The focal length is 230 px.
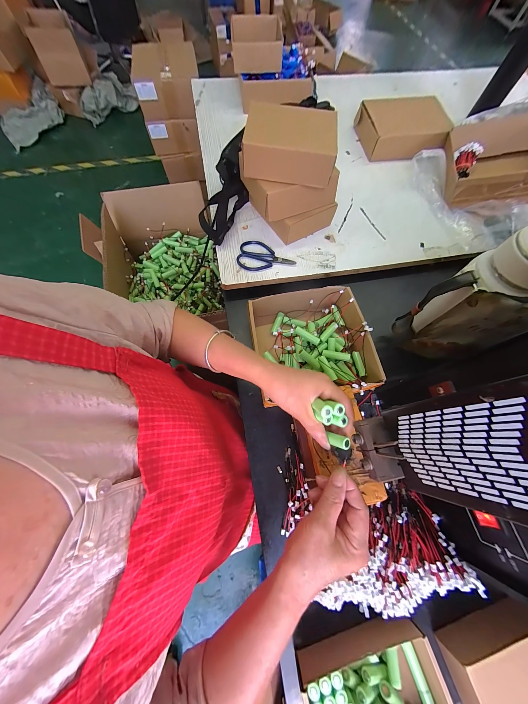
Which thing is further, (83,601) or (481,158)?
(481,158)

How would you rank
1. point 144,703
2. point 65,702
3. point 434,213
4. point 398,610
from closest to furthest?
1. point 65,702
2. point 144,703
3. point 398,610
4. point 434,213

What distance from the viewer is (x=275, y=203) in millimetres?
437

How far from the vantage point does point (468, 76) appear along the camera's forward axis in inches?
30.52

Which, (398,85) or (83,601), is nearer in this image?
(83,601)

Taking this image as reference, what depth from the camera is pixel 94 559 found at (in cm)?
14.6

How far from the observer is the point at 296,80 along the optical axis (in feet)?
2.12

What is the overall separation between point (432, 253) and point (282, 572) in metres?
0.66

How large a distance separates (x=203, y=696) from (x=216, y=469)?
0.19 meters

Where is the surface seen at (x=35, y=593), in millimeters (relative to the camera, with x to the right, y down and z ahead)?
(-122, 129, 121)

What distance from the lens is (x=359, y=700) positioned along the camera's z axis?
26.7 cm

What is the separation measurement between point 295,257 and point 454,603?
652 millimetres

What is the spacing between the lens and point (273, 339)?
0.47 metres

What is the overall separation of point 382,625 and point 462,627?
119 millimetres

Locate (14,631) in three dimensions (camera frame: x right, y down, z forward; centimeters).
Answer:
(-12.4, 14.0, 11.3)

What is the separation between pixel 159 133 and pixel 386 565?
1.89 m

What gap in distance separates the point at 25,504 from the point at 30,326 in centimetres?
11.8

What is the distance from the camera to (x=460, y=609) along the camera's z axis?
33.5 cm

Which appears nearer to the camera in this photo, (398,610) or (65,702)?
(65,702)

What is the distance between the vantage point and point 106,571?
0.494 ft

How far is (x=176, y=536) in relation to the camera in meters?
0.20

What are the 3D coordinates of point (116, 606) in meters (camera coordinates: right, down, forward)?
(-0.098, 0.171, 0.151)

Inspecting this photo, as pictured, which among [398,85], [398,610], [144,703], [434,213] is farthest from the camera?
[398,85]
